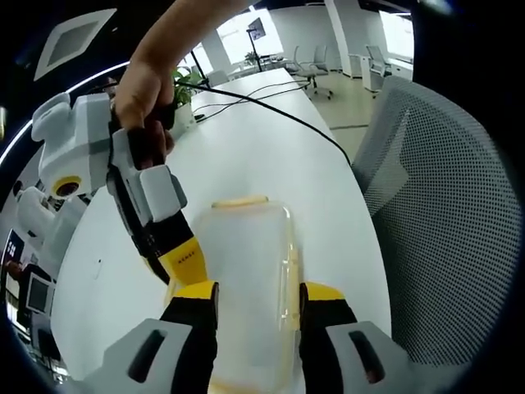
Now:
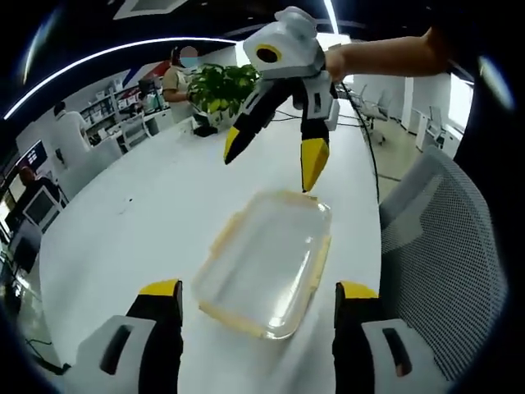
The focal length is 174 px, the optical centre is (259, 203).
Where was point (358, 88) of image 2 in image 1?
[290, 53]
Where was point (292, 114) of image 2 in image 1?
[224, 102]
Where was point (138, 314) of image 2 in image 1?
on the gripper
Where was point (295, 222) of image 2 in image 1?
[260, 229]
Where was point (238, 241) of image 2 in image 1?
hidden
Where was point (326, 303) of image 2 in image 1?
hidden
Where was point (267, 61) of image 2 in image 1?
moved
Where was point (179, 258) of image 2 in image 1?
[159, 311]
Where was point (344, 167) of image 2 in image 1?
[296, 138]
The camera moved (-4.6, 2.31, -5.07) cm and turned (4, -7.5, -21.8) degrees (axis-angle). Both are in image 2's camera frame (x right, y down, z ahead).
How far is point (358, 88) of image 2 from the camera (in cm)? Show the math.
Match in image 1: (290, 53)
Lens distortion: too large to triangulate
Depth by eye ≈ 358.0 cm
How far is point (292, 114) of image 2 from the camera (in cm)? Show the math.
Match in image 1: (224, 102)
Lens distortion: too large to triangulate
Depth by eye ≈ 84.6 cm
